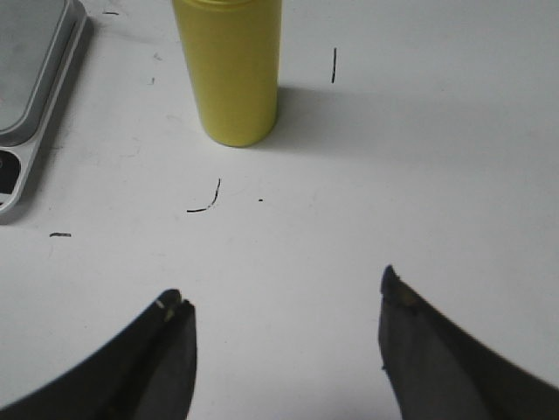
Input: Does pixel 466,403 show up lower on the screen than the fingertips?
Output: yes
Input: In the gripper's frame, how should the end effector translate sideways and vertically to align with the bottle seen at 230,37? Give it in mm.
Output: 30 millimeters to the left; 71 millimeters up
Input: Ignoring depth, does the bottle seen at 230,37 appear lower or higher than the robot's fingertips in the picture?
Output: higher
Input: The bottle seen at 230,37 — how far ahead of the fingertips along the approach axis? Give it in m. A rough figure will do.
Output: 0.16 meters
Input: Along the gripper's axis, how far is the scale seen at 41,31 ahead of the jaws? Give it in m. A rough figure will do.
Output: 0.27 meters
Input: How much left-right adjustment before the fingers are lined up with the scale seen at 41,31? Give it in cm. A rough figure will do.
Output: 19 centimeters to the left
